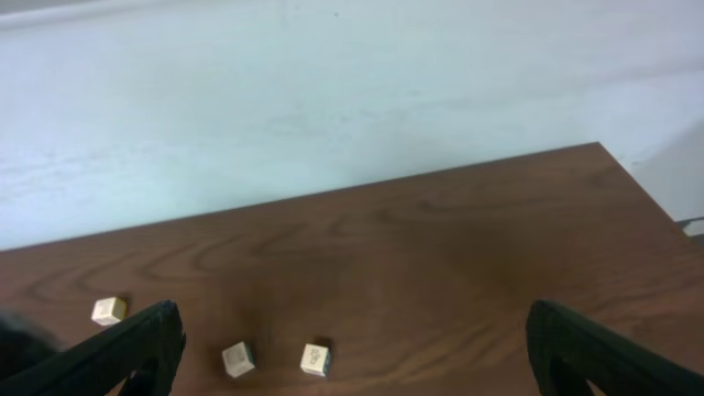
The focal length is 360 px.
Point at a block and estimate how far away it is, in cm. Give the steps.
Location: (238, 359)
Opposite edges: (231, 347), (244, 373)
Size in the image = √((244 − 231)² + (373 − 347)²) = 29 px
Real size ≈ 3.9 cm
Depth = focal length × real size / size in the image = 360 × 3.9 / 29 = 48.4 cm
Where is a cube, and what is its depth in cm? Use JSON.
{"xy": [111, 307], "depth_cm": 53.9}
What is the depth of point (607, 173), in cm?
65.1
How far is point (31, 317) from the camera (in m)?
0.576
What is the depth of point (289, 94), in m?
0.555
